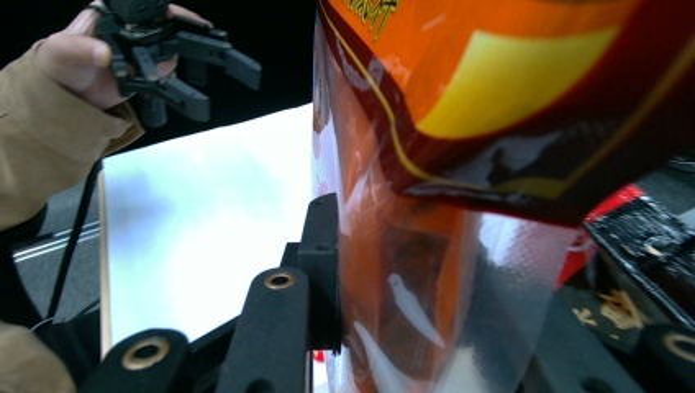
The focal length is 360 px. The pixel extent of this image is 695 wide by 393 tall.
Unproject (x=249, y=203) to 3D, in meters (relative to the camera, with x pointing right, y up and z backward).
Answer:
(-0.126, -0.010, -0.464)

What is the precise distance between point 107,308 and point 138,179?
0.665 ft

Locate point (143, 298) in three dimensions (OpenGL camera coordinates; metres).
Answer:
(-0.211, -0.107, -0.367)

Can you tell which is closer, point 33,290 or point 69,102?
point 69,102

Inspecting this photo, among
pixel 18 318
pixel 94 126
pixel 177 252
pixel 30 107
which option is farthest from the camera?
pixel 18 318

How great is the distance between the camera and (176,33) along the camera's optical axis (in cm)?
33.7

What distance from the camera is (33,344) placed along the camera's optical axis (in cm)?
33.6

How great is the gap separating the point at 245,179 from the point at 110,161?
217mm

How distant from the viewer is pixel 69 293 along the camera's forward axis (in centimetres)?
112.0

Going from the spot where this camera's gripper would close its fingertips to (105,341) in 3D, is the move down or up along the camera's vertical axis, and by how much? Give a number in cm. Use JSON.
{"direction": "down", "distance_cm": 13.2}

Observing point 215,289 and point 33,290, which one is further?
point 33,290

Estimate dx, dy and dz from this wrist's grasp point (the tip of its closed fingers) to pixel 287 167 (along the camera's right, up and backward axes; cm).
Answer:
(-9.5, 4.8, -40.4)

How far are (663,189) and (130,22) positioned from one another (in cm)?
186.7

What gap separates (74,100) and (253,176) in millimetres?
220

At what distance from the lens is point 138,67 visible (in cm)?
29.9

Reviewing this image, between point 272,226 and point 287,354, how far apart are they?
390 millimetres

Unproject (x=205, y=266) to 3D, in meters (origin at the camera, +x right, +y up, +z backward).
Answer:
(-0.157, -0.078, -0.395)

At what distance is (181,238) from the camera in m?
0.425

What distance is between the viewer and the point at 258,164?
1.715ft

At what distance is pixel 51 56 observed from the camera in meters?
0.306

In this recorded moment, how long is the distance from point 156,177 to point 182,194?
2.38 inches

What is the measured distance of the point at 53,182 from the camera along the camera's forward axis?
1.231ft

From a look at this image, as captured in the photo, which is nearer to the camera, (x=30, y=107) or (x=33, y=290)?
(x=30, y=107)

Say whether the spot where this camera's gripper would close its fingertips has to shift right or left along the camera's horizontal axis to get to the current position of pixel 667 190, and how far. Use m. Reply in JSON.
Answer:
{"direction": "right", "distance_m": 1.293}

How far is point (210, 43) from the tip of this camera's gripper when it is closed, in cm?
30.4

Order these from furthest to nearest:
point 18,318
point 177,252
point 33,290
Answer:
point 33,290
point 18,318
point 177,252

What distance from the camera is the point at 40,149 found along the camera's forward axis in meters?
0.349
